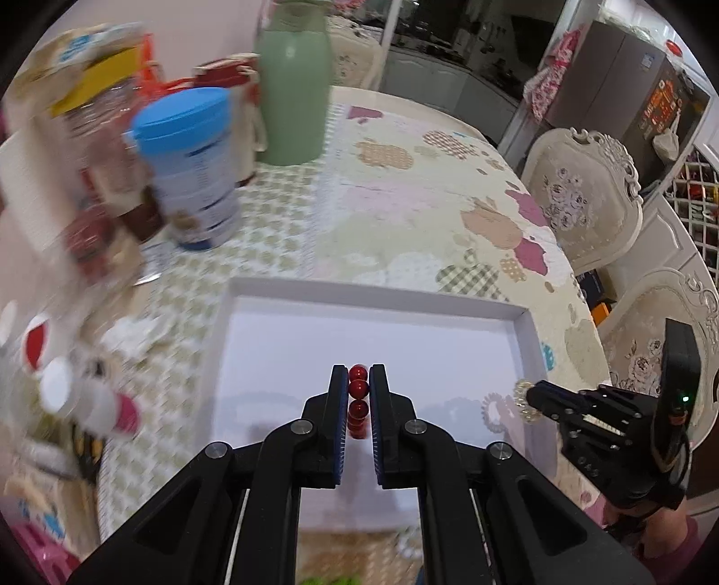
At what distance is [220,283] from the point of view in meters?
0.273

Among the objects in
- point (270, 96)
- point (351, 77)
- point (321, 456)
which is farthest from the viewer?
point (351, 77)

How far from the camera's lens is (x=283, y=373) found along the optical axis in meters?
0.237

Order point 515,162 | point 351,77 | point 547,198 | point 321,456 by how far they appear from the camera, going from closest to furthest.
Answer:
point 321,456, point 547,198, point 351,77, point 515,162

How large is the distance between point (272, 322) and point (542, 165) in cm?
95.8

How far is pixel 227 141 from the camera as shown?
0.217 m

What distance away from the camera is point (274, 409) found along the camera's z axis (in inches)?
8.64

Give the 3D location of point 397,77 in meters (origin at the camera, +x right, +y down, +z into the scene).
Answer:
(0.412, -2.454, 2.269)

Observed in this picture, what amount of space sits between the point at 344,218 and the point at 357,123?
1.082ft

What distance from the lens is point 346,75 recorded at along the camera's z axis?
1.008 meters

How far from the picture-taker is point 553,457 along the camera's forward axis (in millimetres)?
202

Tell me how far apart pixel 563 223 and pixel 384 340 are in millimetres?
780

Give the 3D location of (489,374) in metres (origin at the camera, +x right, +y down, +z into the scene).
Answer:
(0.141, 0.078, 0.271)

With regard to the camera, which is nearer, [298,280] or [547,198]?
[298,280]

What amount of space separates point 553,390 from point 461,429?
9.6 cm

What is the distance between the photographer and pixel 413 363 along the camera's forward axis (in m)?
0.263

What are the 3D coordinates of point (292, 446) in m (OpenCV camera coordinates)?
(-0.018, 0.038, 0.065)

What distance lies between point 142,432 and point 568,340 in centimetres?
53.5

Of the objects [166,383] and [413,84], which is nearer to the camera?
[166,383]

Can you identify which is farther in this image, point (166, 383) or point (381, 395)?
point (166, 383)

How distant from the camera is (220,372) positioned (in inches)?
8.85

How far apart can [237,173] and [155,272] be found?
174mm

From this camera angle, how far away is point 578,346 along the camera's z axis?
0.318 metres
